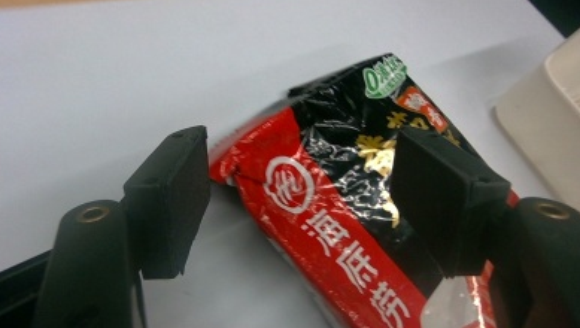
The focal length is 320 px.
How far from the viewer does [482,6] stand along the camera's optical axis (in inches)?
14.46

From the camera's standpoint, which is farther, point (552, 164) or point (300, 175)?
point (552, 164)

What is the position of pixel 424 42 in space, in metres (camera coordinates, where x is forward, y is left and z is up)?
(0.285, -0.117, 0.106)

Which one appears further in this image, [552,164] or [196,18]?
[552,164]

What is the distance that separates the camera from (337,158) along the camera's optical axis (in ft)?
0.503

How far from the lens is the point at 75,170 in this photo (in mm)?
132

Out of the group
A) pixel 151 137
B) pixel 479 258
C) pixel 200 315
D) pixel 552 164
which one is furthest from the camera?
pixel 552 164

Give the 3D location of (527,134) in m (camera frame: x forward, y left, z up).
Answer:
(0.245, -0.177, 0.022)

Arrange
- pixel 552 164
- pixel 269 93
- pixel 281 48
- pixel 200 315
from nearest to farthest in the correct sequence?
pixel 200 315 < pixel 269 93 < pixel 281 48 < pixel 552 164

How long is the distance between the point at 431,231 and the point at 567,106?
0.663 feet

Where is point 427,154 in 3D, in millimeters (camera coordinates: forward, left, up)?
(88, -37, 3)

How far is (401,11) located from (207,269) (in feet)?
0.911

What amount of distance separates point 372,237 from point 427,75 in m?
0.174

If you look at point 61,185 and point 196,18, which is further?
point 196,18

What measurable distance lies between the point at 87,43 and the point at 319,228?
14.8 centimetres

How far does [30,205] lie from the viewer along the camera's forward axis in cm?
12.1

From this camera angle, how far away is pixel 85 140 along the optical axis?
140mm

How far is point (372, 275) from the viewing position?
13.7cm

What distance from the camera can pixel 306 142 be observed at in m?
0.150

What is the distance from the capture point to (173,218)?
0.075 meters

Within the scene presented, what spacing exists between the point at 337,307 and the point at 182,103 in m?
0.121

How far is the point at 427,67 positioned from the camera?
267 mm

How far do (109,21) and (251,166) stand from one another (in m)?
0.121
